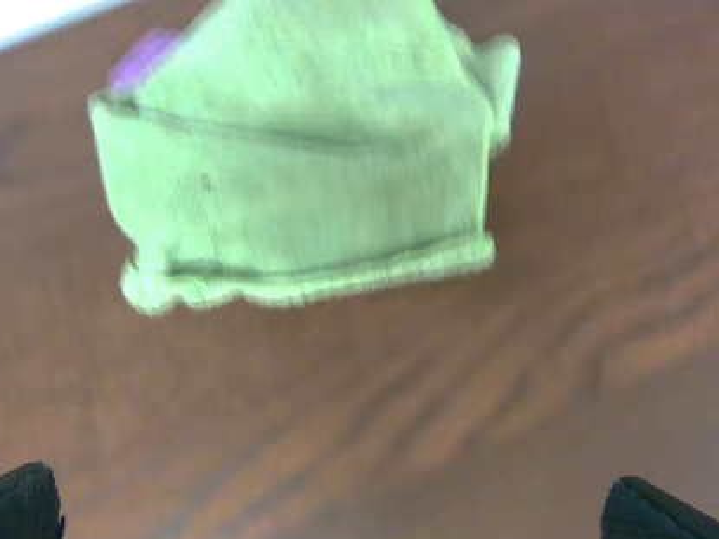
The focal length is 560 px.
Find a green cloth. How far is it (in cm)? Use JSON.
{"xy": [300, 146], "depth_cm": 25.6}
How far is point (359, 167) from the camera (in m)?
0.261
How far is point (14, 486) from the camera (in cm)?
8.4
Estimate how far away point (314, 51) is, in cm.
25.8
